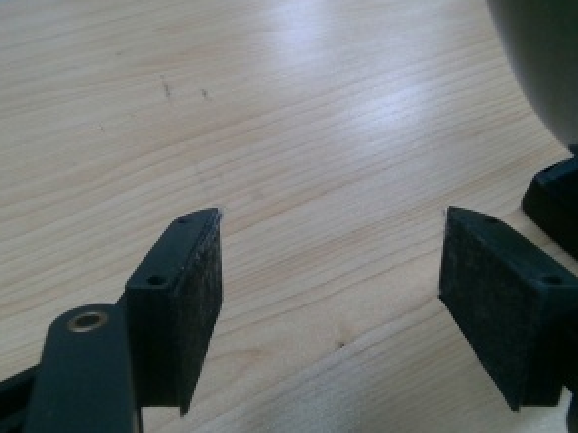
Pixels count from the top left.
How far is point [70, 232] from me, looking through this camera (cm)? Answer in JSON.
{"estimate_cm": 18.8}
Point [319, 244] vs point [438, 105]: is the first one nearer the camera? Answer in JSON.
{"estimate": true}
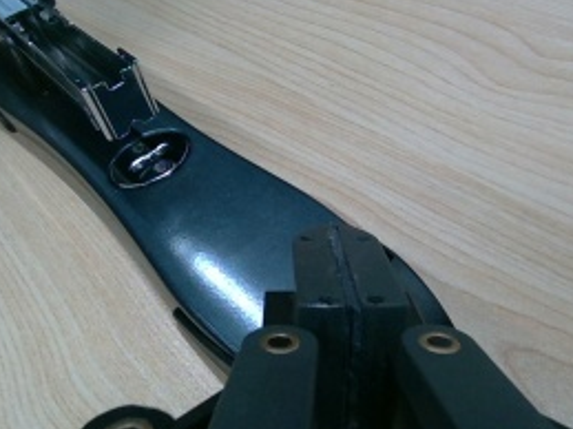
How far is point [478, 248] from me, looking through this camera (cm)? Answer in JSON.
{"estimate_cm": 13.3}
Point [149, 7] vs point [58, 153]: is the first one nearer the camera? Answer in JSON.
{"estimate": false}
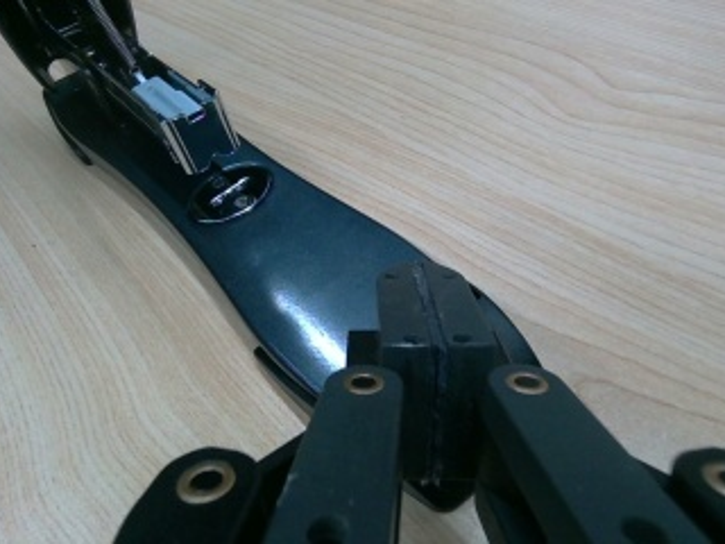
How far is point [173, 420] from me, looking through this camera (cm)? Answer in JSON.
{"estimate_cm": 12.5}
Point [415, 318] vs point [458, 232]: is the first one nearer the camera? Answer in JSON.
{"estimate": true}
